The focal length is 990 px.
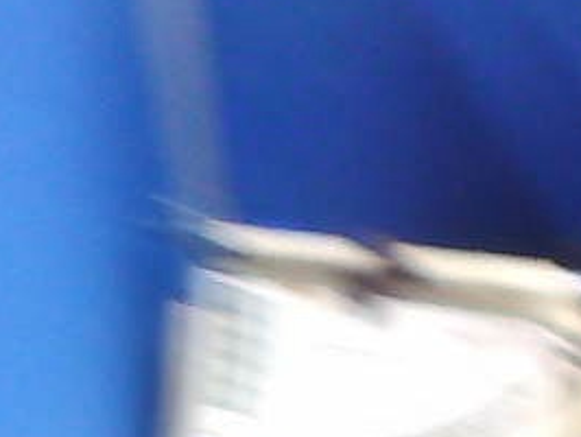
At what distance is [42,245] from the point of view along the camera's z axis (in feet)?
1.226

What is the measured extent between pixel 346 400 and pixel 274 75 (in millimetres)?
231

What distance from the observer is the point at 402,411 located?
1.407 feet

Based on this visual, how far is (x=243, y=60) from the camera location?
1.948 ft

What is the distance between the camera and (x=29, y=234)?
1.189 feet

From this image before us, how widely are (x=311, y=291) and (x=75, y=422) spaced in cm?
11.5

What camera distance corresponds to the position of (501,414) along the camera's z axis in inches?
16.27

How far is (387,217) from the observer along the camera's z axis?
0.634 meters

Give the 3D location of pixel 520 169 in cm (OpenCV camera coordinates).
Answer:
(14.3, -3.1, 60.8)

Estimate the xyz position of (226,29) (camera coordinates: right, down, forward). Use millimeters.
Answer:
(-36, -108, 585)

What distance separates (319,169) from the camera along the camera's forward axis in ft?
2.044

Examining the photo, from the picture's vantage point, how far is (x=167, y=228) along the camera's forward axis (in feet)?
1.586

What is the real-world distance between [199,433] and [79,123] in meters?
0.155

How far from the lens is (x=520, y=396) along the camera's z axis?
410 mm

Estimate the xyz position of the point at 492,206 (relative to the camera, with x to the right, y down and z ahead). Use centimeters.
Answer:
(12.8, -0.8, 62.3)

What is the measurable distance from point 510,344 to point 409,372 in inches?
1.84

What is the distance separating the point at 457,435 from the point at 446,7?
0.845 feet

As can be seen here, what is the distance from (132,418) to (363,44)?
0.252 metres
